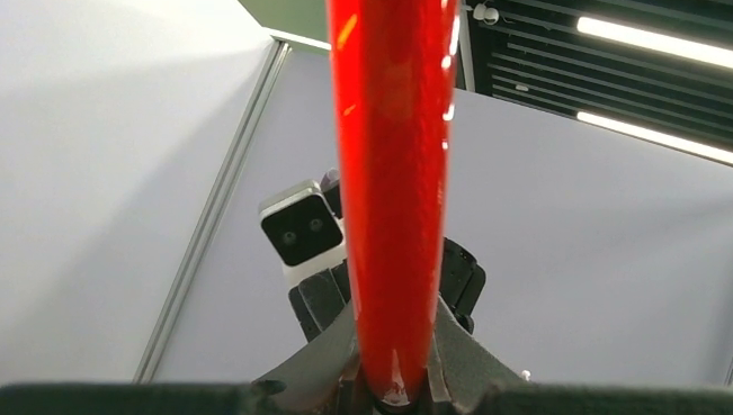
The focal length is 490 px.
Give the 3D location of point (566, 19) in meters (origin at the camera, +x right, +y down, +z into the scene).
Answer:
(1.033, -0.967, 2.449)

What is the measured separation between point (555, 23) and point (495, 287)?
209.2cm

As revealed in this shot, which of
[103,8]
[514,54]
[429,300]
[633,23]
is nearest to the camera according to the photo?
[429,300]

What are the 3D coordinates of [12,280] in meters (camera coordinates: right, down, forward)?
(-0.506, 0.106, 0.727)

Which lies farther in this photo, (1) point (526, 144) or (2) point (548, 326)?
(1) point (526, 144)

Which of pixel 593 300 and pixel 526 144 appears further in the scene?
pixel 526 144

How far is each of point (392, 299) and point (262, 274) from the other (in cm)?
98.1

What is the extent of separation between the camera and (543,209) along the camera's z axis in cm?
89.0

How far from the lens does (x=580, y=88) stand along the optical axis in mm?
2984

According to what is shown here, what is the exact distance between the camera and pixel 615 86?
111.76 inches

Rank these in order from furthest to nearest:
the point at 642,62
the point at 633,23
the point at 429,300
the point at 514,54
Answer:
the point at 514,54, the point at 642,62, the point at 633,23, the point at 429,300

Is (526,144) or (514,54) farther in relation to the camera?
(514,54)

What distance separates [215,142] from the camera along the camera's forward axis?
1038mm

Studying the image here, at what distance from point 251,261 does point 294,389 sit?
992mm

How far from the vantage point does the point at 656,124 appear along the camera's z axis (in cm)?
301.2

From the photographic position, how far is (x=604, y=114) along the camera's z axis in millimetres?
3108

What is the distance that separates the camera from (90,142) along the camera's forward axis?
0.779 m

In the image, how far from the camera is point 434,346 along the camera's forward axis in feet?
0.301

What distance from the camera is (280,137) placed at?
3.501 feet

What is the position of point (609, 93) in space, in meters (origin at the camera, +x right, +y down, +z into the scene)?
(1.517, -0.709, 2.926)

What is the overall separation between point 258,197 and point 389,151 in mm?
1022

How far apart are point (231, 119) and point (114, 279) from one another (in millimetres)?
392

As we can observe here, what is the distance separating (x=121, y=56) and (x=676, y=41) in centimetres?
241.7
